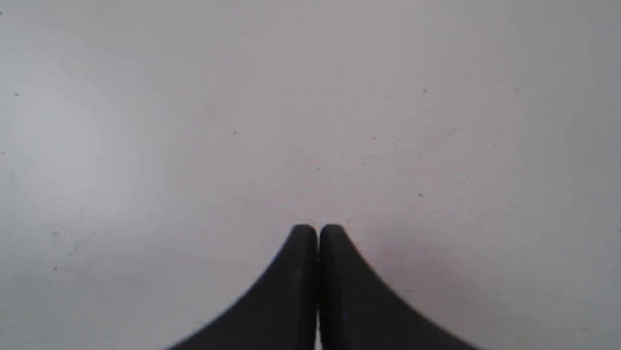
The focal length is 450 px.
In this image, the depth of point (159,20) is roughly 6.2 inches.
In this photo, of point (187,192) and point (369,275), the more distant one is point (187,192).
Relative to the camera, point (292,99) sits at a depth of 6.2 inches.
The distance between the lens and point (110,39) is 6.2 inches.
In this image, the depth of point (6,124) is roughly 6.1 inches.
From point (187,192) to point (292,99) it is 1.9 inches.
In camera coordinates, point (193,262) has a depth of 6.1 inches.
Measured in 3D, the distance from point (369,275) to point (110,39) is 5.0 inches.
